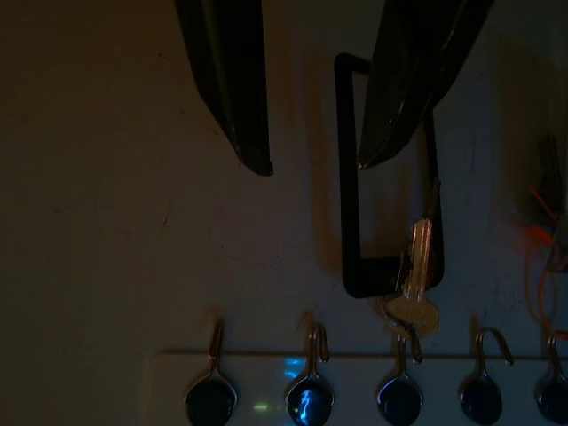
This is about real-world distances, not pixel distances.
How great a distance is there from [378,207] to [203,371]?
105 mm

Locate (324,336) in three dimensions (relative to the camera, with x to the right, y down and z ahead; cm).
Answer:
(1.7, 5.1, 15.3)

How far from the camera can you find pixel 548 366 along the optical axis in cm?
18.0

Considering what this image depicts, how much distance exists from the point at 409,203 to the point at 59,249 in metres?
0.15

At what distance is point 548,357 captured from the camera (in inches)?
7.21

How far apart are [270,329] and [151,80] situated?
11.6cm

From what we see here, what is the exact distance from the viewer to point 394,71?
0.08 m

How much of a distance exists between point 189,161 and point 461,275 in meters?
0.14

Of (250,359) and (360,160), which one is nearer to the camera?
(360,160)

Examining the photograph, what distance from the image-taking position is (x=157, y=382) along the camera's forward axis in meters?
0.14

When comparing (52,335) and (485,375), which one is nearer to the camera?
(52,335)

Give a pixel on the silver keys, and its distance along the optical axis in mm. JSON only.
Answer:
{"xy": [414, 284], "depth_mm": 153}

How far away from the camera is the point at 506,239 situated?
18.9 centimetres

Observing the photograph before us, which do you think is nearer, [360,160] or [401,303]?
[360,160]

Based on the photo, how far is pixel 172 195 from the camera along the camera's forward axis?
0.15m

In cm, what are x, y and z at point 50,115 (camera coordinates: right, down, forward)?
(-9.4, -4.1, 14.0)

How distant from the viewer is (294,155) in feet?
0.51

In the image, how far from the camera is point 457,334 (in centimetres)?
17.1
